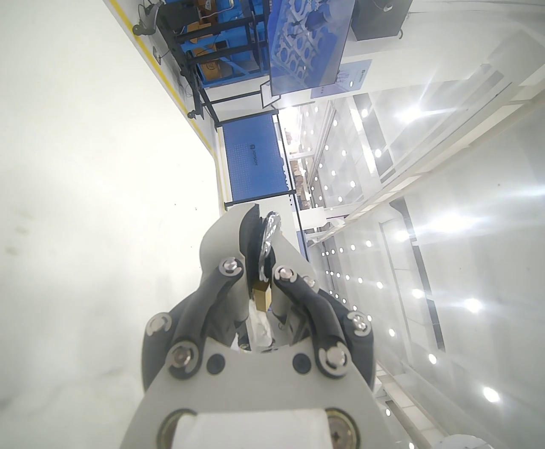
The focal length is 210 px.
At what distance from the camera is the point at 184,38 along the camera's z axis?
1870 millimetres

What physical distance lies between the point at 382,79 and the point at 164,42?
10.848 feet

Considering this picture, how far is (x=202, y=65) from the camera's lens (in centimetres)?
257.3

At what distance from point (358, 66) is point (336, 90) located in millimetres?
485

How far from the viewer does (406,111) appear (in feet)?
15.560

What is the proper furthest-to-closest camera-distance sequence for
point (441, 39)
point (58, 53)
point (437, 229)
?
point (437, 229), point (441, 39), point (58, 53)

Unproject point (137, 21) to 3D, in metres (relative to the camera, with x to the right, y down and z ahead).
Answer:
(-1.067, -1.714, 1.553)

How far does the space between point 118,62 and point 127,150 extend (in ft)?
0.437

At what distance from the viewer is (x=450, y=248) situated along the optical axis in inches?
172.38

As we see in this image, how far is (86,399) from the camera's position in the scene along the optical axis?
6.53 inches

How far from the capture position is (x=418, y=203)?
5.128 meters

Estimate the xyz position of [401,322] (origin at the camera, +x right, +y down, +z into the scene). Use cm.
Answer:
(412.2, 293.5, 590.0)

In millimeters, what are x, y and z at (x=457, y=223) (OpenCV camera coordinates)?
(4195, -11, 4199)

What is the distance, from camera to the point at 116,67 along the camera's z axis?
10.82 inches

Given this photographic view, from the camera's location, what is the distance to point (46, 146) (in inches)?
6.60

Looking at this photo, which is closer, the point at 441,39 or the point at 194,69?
the point at 194,69

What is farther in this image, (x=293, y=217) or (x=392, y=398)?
(x=392, y=398)

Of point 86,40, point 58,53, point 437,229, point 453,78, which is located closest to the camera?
point 58,53

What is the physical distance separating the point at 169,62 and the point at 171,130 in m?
2.402

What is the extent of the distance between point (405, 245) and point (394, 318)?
2.414m

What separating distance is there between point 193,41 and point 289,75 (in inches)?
47.11

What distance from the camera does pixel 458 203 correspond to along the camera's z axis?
4.156 metres

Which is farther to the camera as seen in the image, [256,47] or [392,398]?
[392,398]
